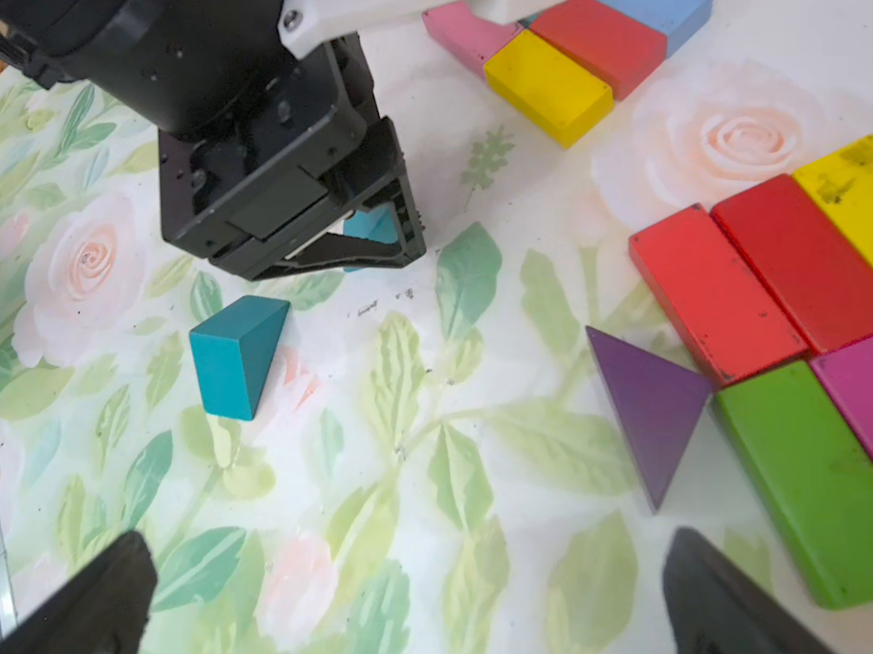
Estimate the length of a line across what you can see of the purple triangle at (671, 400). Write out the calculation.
Physical size ≈ 2.9 cm
Opposite edges: (619, 420), (710, 386)
Size in the image = √((710 − 619)² + (420 − 386)²) = 97 px
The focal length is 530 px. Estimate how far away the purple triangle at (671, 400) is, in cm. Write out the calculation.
Distance = focal length × physical size ÷ size in the image = 530 × 2.9 ÷ 97 = 15.8 cm
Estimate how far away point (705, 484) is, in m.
0.179
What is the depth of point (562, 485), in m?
0.194
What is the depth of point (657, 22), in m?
0.247
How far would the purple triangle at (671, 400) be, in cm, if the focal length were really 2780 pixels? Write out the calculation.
Distance = focal length × physical size ÷ size in the image = 2780 × 2.9 ÷ 97 = 83.1 cm
